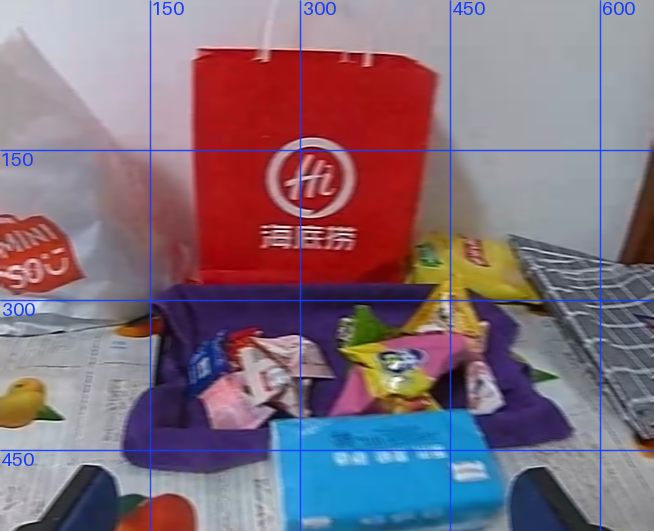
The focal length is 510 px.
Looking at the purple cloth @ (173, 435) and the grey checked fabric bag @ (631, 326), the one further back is the grey checked fabric bag.
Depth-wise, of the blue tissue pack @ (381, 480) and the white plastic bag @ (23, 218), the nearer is the blue tissue pack.
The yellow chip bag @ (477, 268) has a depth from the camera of 0.614 m.
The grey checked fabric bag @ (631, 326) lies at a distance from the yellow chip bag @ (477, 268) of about 0.222 m.
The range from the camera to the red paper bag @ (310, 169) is 0.494 m.
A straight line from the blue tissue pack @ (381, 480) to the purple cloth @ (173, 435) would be 0.157 m long.
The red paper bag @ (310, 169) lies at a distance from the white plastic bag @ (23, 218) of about 0.276 m.
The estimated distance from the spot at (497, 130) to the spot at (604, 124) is 0.185 m.
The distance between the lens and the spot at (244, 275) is 0.542 m.
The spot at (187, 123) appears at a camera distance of 0.564 m.
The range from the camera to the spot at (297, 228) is 0.523 m.
